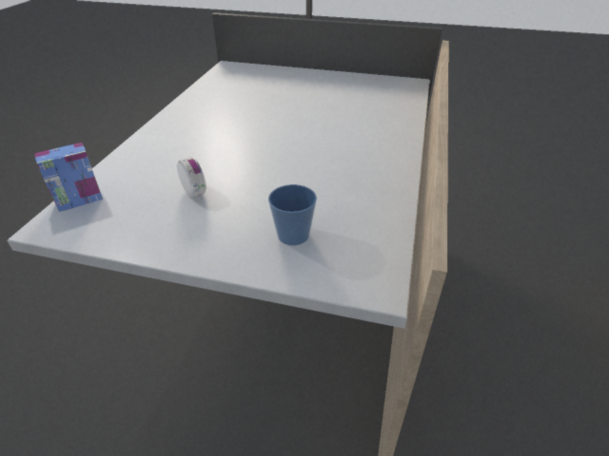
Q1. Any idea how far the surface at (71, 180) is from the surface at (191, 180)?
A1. Approx. 24.8 cm

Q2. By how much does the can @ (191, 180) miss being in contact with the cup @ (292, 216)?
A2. Approx. 18.5 cm

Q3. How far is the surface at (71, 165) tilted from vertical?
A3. Approx. 0 degrees

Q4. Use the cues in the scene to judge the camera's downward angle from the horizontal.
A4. Approx. 40 degrees

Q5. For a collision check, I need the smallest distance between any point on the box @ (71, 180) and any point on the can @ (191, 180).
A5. Approx. 16.9 cm

